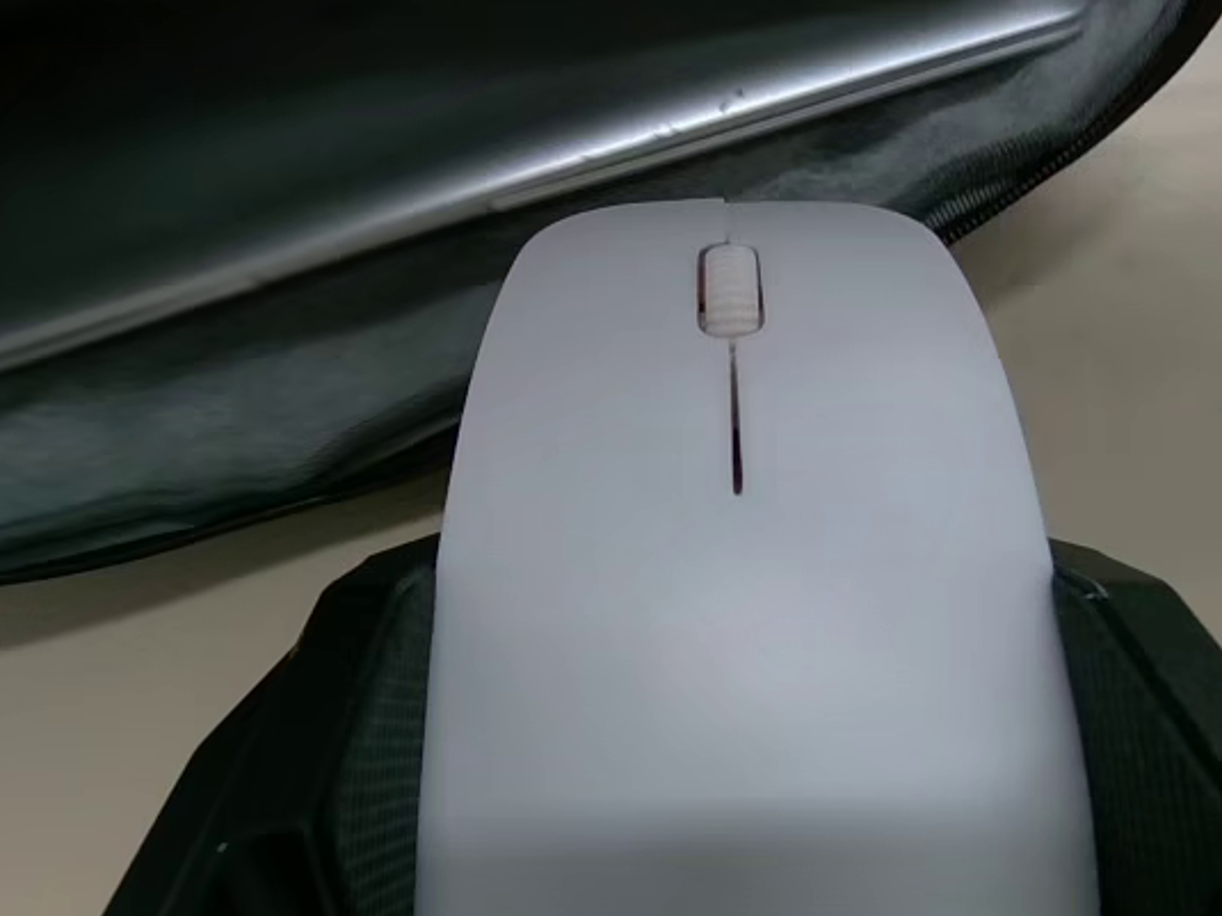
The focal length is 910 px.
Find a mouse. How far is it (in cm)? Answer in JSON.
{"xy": [757, 759], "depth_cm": 7.1}
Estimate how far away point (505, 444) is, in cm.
8.8
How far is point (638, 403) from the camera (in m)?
0.089
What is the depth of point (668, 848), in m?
0.068
